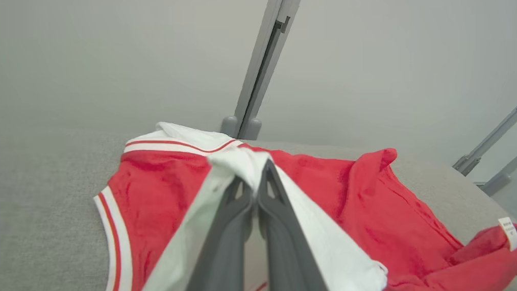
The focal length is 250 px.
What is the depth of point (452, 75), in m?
0.764
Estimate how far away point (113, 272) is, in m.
0.184
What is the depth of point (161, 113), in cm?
60.3
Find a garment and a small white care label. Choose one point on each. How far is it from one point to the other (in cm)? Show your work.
Garment: pixel (448, 277), depth ≈ 22.8 cm
Small white care label: pixel (514, 242), depth ≈ 23.9 cm
Gap across the image ≈ 8.3 cm
Depth gap = 23.9 − 22.8 = 1.1 cm
Total distance = √(gap across the image² + depth gap²) = √(8.3² + 1.1²) = 8.4 cm
